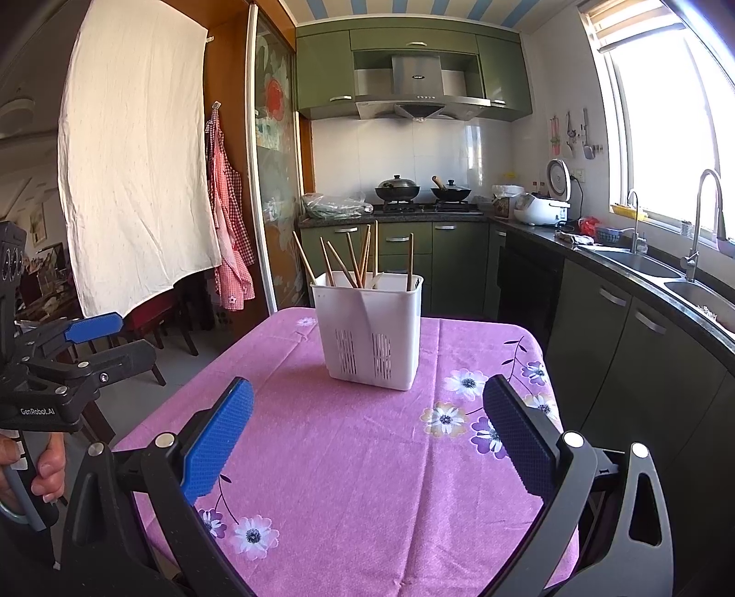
Quick sanity check: the pink flowered tablecloth at pixel x=349, y=450 more than 0.2 metres out from the camera? (Y/N)

Y.

Out of the spot at x=476, y=90 and the white slotted utensil holder at pixel x=371, y=331, which is closer in?

The white slotted utensil holder at pixel x=371, y=331.

Please compare the spot at x=448, y=312 and the white cloth at pixel x=138, y=183 and say which is nearer to the camera.

The white cloth at pixel x=138, y=183.

Estimate the true distance between the white slotted utensil holder at pixel x=371, y=331 and the white cloth at pixel x=138, y=183. In m, please.

Roughly 1.06 metres.

I want to know how far the spot at x=485, y=219 is from the camera. In m, please.

Roughly 1.69 metres.

What's the z-distance of the spot at x=181, y=297 from the camera? In m, please.

Roughly 1.80 metres.

How far is the spot at x=540, y=139 from me, looking through this camera? In m, please.

Roughly 1.52 metres.

